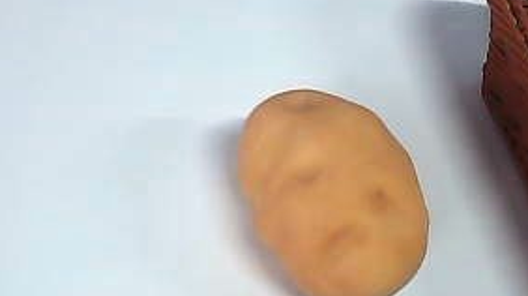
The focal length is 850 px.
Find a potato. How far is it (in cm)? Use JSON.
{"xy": [330, 186], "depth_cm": 30.1}
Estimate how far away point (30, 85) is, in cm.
33.5
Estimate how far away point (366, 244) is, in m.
0.298
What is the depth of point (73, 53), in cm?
35.3
